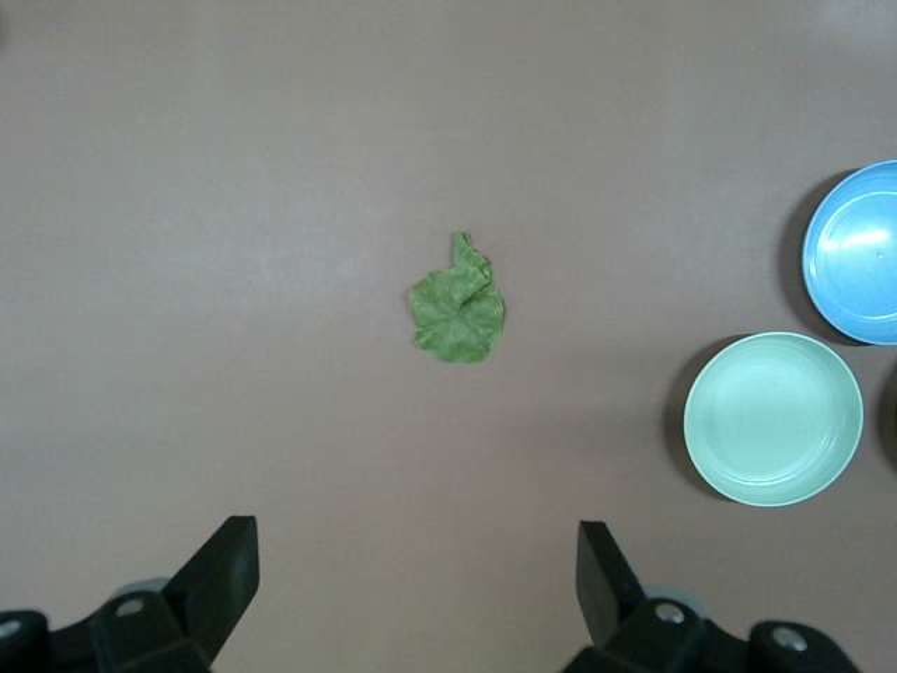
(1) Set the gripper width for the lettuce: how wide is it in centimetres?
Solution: 11 cm.
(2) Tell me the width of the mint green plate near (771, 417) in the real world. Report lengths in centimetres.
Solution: 20 cm.
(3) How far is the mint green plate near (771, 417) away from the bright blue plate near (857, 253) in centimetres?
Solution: 21 cm.
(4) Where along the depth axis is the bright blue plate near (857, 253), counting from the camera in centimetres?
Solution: 60 cm.
